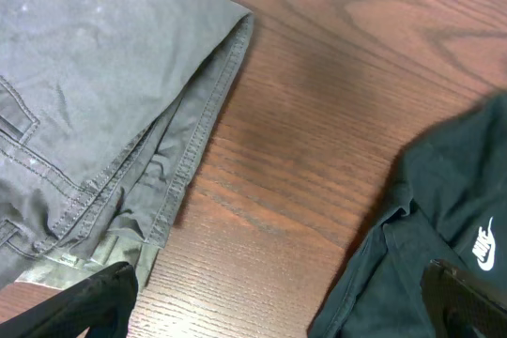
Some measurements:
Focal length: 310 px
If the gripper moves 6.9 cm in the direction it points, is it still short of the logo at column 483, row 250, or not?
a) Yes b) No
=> a
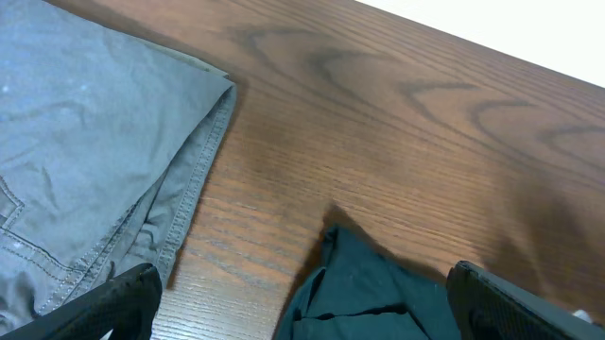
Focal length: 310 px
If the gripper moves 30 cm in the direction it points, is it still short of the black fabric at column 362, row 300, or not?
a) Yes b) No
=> b
